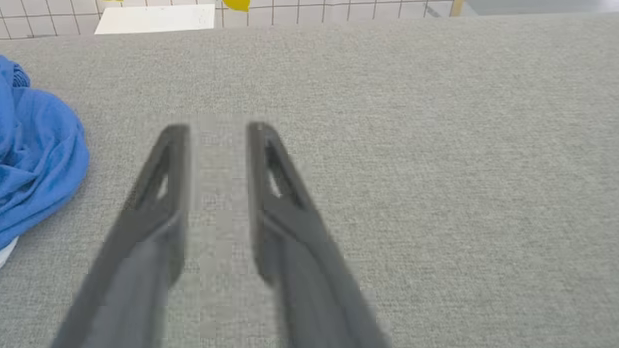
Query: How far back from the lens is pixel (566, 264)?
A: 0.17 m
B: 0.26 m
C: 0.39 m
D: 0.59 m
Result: B: 0.26 m
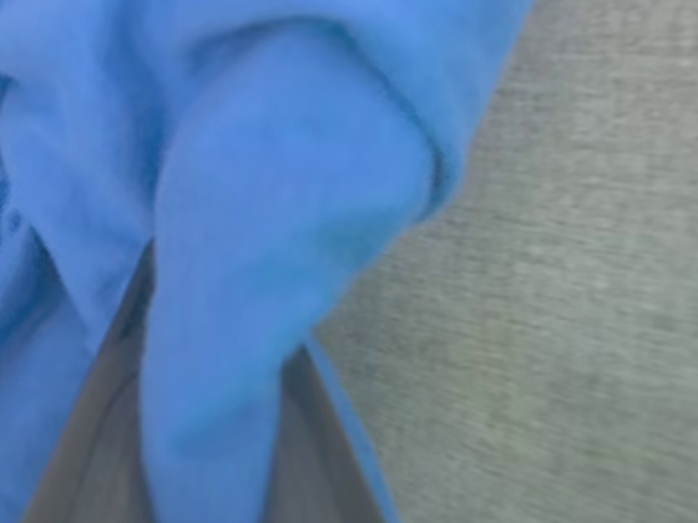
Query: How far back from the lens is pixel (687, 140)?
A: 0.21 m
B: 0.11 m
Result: B: 0.11 m
